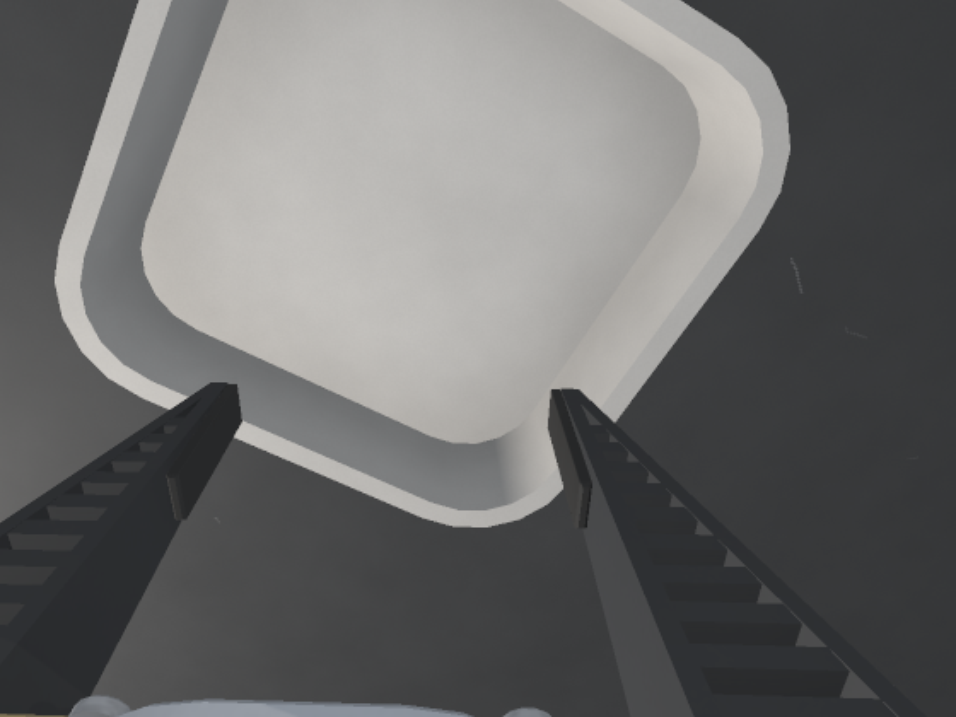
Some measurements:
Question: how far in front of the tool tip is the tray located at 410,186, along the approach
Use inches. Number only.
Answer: 4.2

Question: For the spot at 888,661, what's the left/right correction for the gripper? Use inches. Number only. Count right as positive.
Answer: 9.2

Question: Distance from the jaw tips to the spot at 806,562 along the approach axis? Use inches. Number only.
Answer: 4.5

